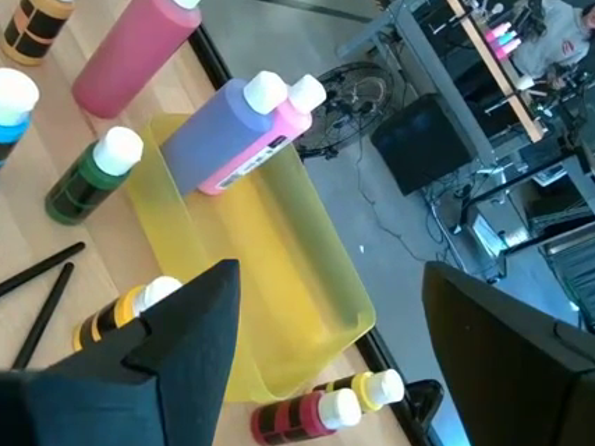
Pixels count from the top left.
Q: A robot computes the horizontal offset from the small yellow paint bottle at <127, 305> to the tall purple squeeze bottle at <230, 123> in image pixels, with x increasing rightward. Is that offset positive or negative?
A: positive
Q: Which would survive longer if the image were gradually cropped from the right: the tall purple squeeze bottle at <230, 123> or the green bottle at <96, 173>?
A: the green bottle
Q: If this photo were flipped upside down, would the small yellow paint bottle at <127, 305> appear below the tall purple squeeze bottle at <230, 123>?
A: no
